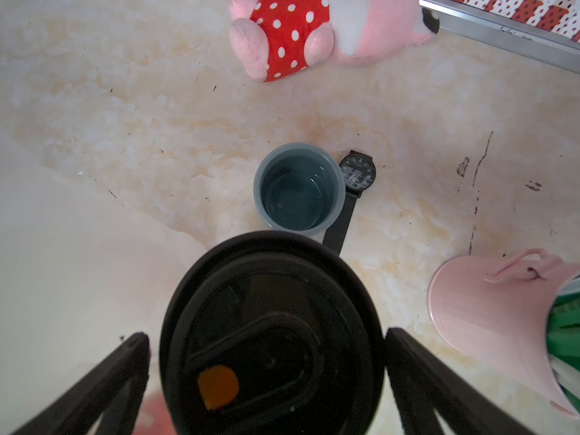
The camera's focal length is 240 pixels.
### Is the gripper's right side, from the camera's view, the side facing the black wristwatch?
yes

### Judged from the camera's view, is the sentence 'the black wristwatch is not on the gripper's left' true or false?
true

